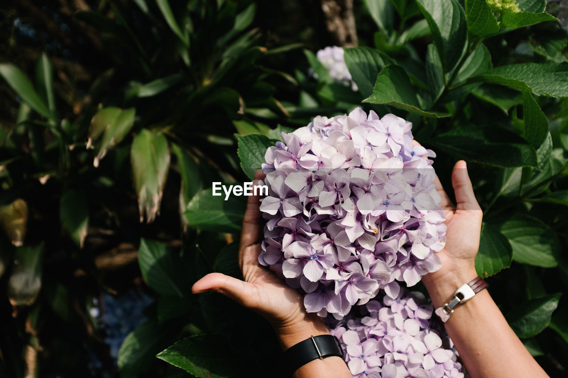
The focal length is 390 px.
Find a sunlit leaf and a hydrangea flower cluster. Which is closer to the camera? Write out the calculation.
Sunlit leaf: at (149, 171), depth: about 60.7 cm
Hydrangea flower cluster: at (350, 210), depth: about 30.5 cm
Comparison: 30.5 < 60.7
Answer: hydrangea flower cluster
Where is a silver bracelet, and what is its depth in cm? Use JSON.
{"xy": [461, 297], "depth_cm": 37.2}
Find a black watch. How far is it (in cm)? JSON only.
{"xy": [311, 351], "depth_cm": 34.9}
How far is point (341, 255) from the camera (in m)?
0.311
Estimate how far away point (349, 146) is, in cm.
31.5
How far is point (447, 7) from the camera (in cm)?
39.9
